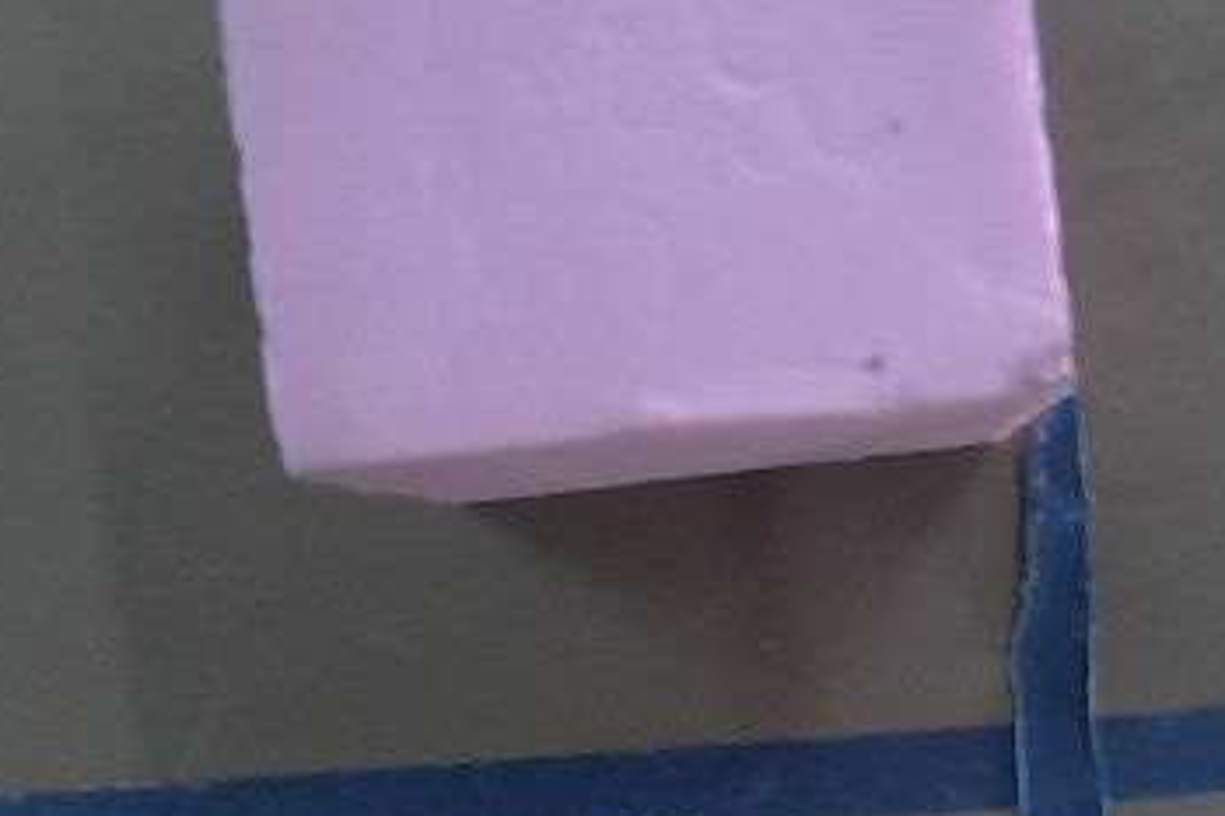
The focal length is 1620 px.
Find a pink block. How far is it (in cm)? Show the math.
Pixel: (642, 103)
Endpoints: (243, 159), (1036, 70)
Apparent size = √((1036 − 243)² + (159 − 70)²) = 798 px
True size ≈ 6.2 cm
Depth = focal length × true size / apparent size = 1620 × 6.2 / 798 = 12.6 cm
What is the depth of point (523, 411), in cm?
12.6
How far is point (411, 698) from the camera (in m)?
0.19
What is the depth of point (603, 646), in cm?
18.6
